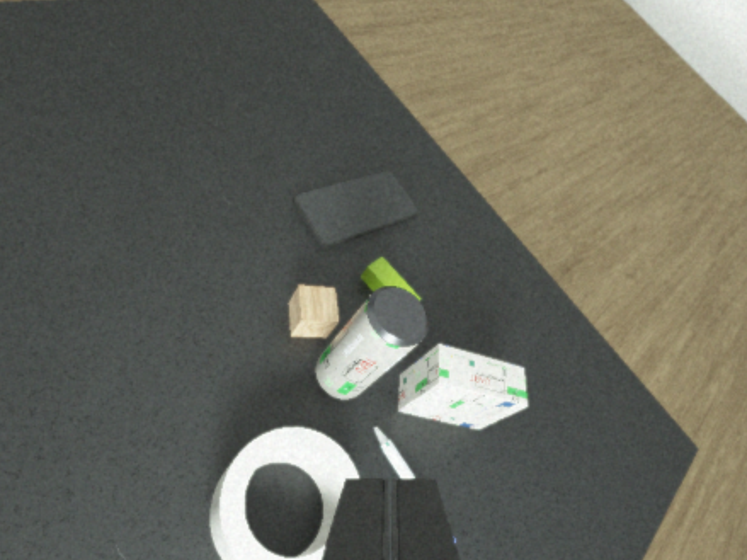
Query: which way to nudge the arm for the box near (461, 388), left or right
[a] left
[b] right
Result: b
Query: Where is the roll of tape near (230, 514) left-right relative to the gripper fingers, and how far?
[a] left by 4.3 inches
[b] right by 4.3 inches
Result: a
Query: What is the forward (approach-axis) distance from the jaw tips to the block near (383, 276)?
[a] 8.3 inches
[b] 4.0 inches
[c] 17.2 inches
Result: c
Query: Check the wrist cam and decide if the hand goes up or down to aim at the block near (383, 276).
[a] down
[b] up
Result: b
